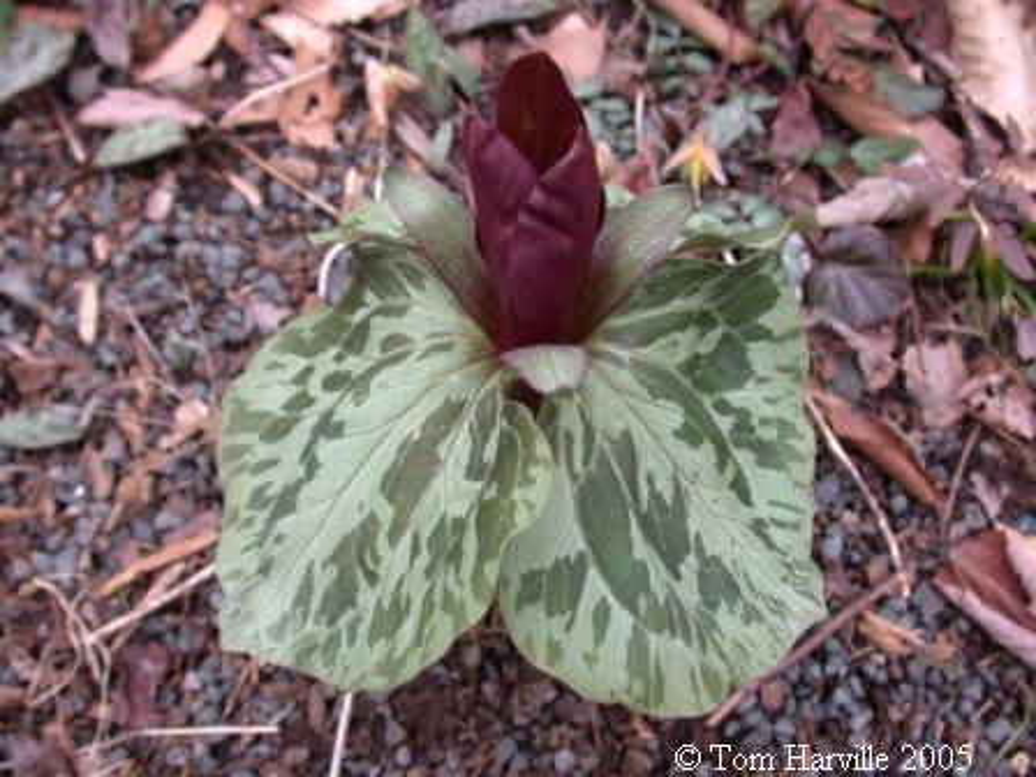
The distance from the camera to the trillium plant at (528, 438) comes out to 0.342 m.
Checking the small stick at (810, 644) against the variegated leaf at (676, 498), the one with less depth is the variegated leaf.
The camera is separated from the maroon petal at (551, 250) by 0.334 m.
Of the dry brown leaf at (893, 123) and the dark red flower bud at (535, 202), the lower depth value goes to the dark red flower bud.
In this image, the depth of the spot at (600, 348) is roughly 0.360 m.
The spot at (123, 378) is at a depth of 0.449 m.
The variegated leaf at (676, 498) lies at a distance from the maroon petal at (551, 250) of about 0.056 m.
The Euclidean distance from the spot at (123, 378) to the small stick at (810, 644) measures 0.184 m.
